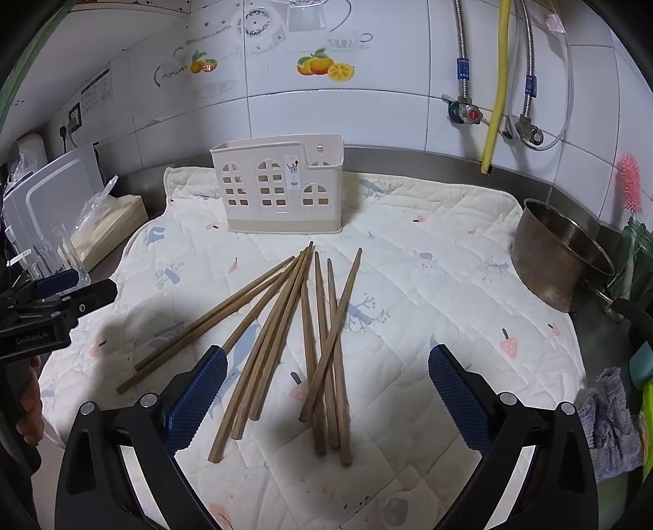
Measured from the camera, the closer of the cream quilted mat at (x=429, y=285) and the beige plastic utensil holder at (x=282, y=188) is the cream quilted mat.
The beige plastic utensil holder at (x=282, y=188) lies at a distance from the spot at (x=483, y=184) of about 366 mm.
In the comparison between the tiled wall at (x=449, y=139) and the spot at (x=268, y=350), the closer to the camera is the spot at (x=268, y=350).
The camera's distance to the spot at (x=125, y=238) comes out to 429 mm.
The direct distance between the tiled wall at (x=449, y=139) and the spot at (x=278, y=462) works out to 517 mm.
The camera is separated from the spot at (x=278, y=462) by 143 mm.
